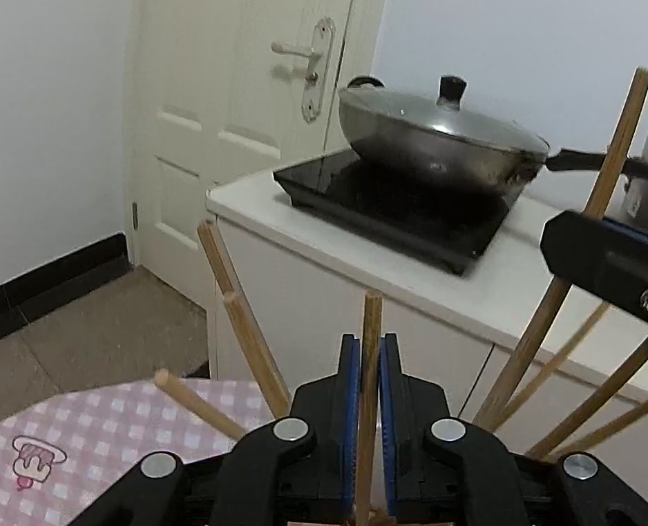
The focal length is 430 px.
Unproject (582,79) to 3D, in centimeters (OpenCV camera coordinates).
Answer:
(46.0, -33.0, 61.7)

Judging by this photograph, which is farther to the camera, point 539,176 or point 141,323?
point 141,323

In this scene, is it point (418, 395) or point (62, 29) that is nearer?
point (418, 395)

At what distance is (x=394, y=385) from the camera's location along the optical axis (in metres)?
0.094

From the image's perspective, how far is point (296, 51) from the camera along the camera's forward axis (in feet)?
2.821

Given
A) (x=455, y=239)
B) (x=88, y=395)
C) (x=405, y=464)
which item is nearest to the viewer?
(x=405, y=464)

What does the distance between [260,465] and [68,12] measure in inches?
58.92

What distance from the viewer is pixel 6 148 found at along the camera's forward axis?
105.5 cm

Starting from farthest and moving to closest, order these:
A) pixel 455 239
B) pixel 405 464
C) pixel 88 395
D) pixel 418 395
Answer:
pixel 455 239 > pixel 88 395 > pixel 418 395 > pixel 405 464

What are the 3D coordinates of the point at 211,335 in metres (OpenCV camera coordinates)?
(-0.175, 0.112, 0.644)

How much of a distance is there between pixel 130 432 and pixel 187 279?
125.9 centimetres

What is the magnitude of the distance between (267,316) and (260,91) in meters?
0.696

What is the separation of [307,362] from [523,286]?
0.282m

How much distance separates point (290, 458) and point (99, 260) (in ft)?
5.704

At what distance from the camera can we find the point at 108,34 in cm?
117.6

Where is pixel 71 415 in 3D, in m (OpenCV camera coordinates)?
(-0.214, 0.128, 0.297)

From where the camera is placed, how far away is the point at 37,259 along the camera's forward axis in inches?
52.21

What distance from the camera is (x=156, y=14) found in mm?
1131

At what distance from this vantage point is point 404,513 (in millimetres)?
66

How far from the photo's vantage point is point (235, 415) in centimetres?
33.6

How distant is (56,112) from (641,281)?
1.540 metres

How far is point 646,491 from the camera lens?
33.2 cm
